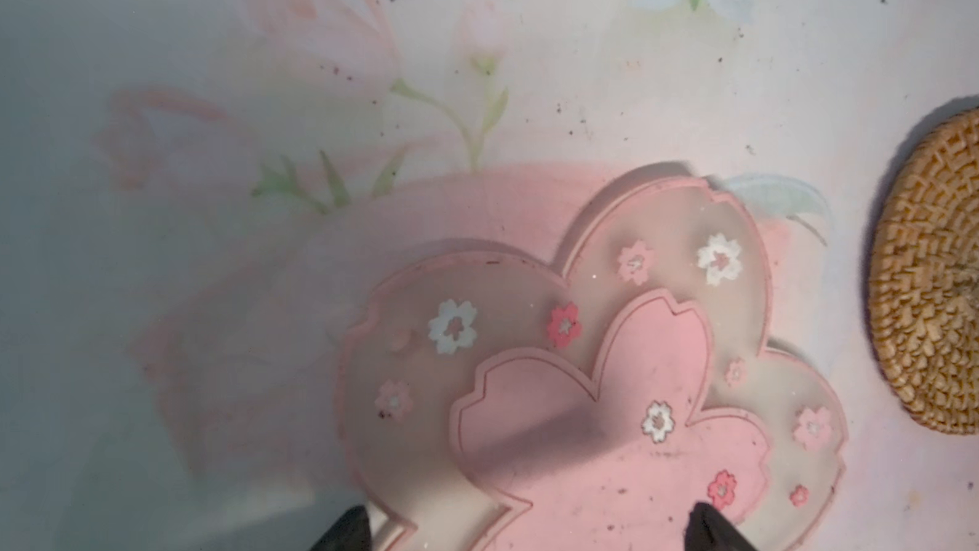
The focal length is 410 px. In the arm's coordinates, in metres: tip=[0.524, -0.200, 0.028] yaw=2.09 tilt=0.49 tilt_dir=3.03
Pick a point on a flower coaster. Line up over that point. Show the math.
Flower coaster: at (590, 392)
Where the gripper would land: (518, 481)
Gap right in the picture ≈ 0.019 m
Gap up in the picture ≈ 0.020 m
Picture right, in the arm's axes = (cos(yaw), sin(yaw)) = (cos(2.09), sin(2.09)) = (-0.496, 0.868)
Picture up, in the arm's axes = (-sin(yaw), cos(yaw)) = (-0.868, -0.496)
Move = gap right × picture right + gap up × picture up = 0.019 × (-0.496, 0.868) + 0.020 × (-0.868, -0.496) = (-0.027, 0.007) m
Goal = tip + move = (0.524, -0.200) + (-0.027, 0.007) = (0.497, -0.193) m
Length of the move = √((-0.027)² + 0.007²) = 0.028 m
Lined up before moving (within 0.02 m)? 0.028 ≥ 0.02, so no
